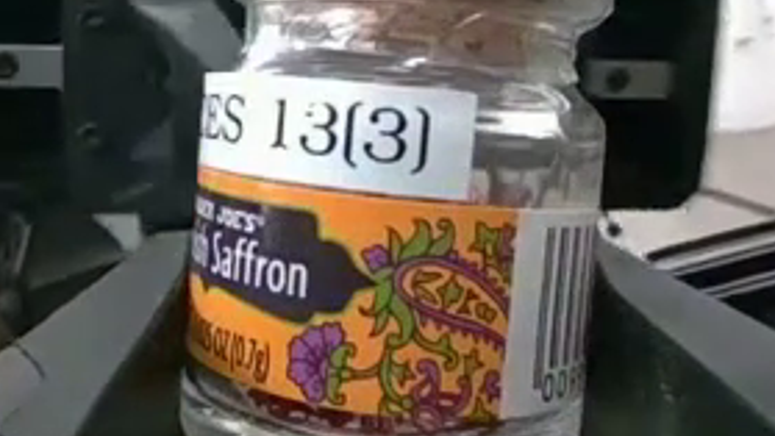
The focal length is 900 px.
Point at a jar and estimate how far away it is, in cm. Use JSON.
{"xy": [401, 129], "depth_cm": 7.6}
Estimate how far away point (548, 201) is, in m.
0.08
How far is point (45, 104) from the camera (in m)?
0.20
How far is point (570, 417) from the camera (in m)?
0.09
